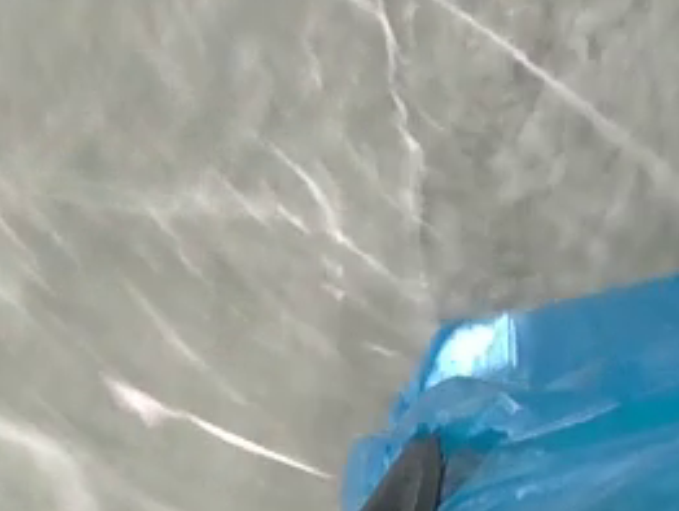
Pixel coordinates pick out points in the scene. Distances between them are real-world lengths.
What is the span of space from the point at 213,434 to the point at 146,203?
0.363ft

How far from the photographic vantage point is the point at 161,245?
0.447 metres

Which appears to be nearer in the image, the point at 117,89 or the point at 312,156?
the point at 312,156

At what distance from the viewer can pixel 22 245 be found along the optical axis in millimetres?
469

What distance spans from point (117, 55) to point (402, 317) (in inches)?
7.63

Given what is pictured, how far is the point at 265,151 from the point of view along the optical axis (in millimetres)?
450

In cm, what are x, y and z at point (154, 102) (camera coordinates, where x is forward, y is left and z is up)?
(47.7, 8.1, 6.7)

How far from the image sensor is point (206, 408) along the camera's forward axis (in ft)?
1.353

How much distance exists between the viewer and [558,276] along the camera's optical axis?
38.7cm

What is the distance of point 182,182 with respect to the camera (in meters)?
0.457

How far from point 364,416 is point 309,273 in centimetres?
6.6

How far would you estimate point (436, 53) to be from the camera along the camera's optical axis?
443mm

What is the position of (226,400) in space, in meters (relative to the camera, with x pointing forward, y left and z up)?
(0.411, 0.044, -0.058)

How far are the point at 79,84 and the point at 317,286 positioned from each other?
16.1cm

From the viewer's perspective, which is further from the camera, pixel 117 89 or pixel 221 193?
pixel 117 89

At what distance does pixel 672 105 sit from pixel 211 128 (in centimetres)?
19.8

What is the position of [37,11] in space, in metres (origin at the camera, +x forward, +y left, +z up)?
(0.519, 0.141, 0.114)

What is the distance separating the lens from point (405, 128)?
43.3 cm

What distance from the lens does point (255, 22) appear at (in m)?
0.478

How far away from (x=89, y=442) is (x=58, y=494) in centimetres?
2.3
